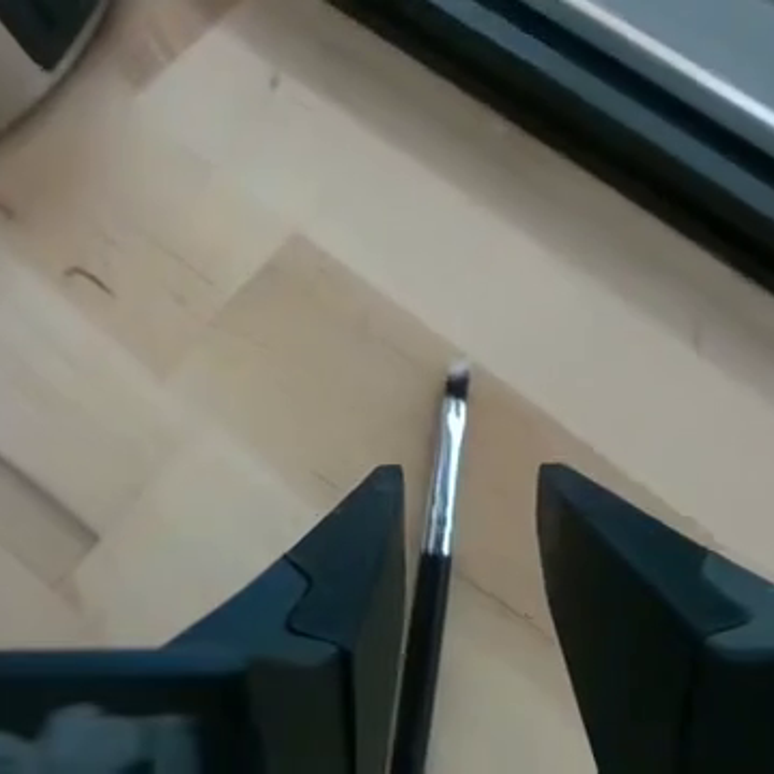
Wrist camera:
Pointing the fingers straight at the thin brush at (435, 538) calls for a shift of 7mm to the left and 21mm down.
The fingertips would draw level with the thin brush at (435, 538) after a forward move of 20mm.
